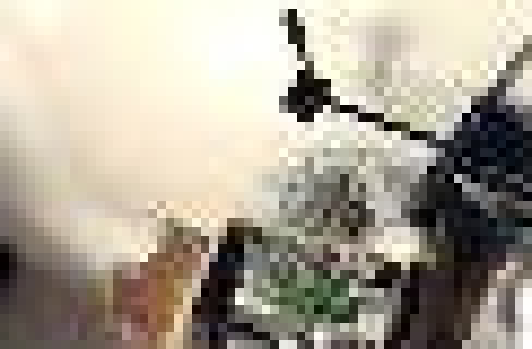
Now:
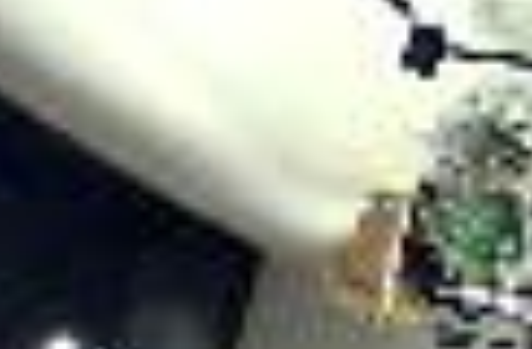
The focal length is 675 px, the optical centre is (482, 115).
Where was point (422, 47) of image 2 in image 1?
[307, 96]
